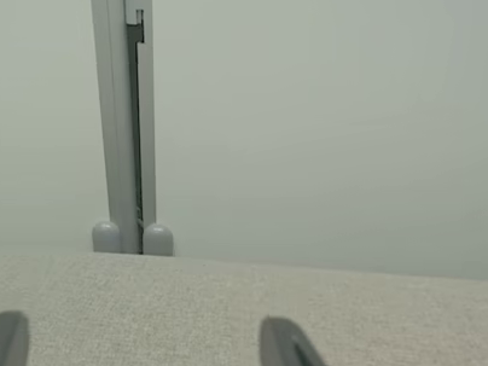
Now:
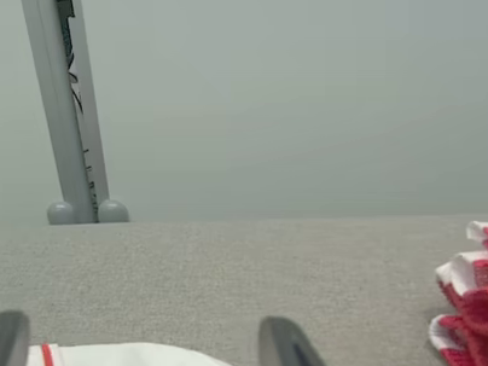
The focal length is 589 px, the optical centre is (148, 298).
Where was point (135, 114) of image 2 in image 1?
[193, 143]
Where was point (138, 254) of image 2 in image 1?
[202, 297]
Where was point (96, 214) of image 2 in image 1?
[141, 238]
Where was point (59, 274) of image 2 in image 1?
[123, 311]
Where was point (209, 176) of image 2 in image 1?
[259, 211]
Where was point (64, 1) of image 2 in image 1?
[135, 27]
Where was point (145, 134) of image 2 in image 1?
[200, 164]
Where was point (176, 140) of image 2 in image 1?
[231, 173]
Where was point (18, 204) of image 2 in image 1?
[64, 219]
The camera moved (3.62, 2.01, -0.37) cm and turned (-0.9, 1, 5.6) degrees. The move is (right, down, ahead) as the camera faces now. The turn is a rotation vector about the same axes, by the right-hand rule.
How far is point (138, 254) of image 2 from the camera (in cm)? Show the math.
In image 1: (202, 297)
Lens distortion: small
Corrected for the turn = (202, 297) rotated by (0.9, -1, -5.6) degrees = (191, 283)
Disparity in x = 191 - 138 = 53 px
Pixels from centre = 191 - 148 = 43 px
Depth = (focal length * move right - pixels from centre * move ahead) / disparity = (589 * 3.62 - 43 * (-0.37)) / 53 = (2132.18 - (-15.91)) / 53 = 2148.09 / 53 = 40.5 cm
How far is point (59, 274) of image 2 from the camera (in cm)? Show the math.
In image 1: (123, 311)
Lens distortion: small
Corrected for the turn = (123, 311) rotated by (0.9, -1, -5.6) degrees = (114, 305)
Disparity in x = 114 - 59 = 55 px
Pixels from centre = 114 - 148 = -34 px
Depth = (focal length * move right - pixels from centre * move ahead) / disparity = (589 * 3.62 - (-34) * (-0.37)) / 55 = (2132.18 - 12.58) / 55 = 2119.6 / 55 = 38.5 cm
